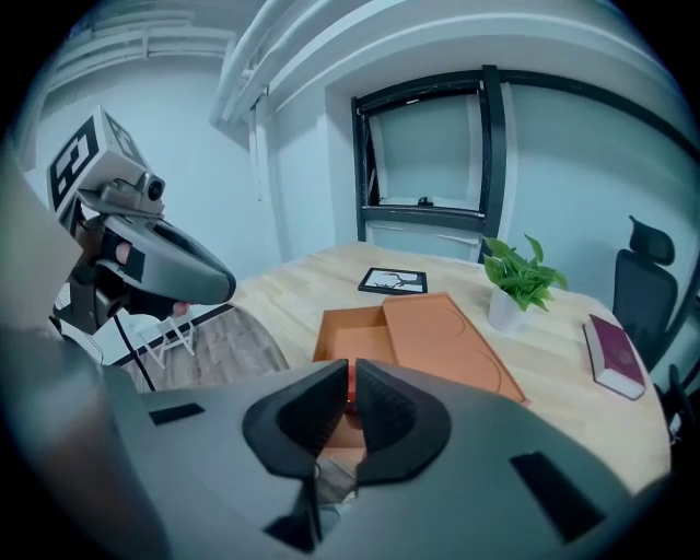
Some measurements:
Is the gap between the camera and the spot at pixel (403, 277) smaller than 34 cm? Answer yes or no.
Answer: No
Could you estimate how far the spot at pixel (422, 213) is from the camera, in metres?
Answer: 0.976 m
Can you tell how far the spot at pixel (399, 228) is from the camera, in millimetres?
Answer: 1161 mm
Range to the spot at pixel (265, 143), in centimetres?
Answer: 108.4 cm
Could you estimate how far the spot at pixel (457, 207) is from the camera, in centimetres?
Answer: 96.6 cm
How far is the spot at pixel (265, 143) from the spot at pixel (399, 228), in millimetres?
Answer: 1356 mm
